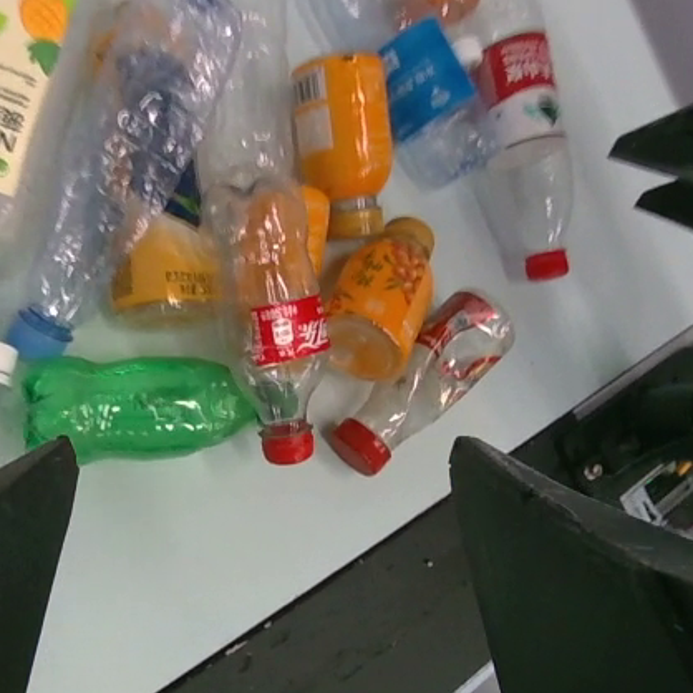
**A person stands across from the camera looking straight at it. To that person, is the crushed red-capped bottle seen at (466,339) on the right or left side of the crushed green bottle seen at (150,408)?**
left

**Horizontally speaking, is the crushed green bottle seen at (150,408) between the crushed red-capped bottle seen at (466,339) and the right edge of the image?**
no

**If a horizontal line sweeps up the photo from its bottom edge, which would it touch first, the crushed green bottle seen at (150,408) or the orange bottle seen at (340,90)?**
the crushed green bottle

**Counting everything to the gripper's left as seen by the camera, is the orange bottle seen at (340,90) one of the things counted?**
no

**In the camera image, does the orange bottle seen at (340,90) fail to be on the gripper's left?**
yes

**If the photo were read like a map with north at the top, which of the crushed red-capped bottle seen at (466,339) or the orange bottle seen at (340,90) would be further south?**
the crushed red-capped bottle

